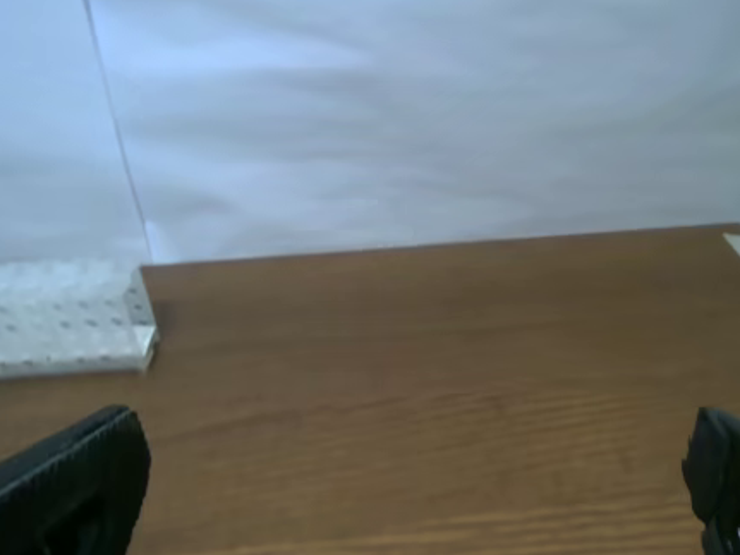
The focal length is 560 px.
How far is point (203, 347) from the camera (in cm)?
54.7
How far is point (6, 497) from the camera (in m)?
0.068
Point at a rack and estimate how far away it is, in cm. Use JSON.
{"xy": [30, 318], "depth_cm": 47.5}
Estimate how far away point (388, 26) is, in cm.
56.6
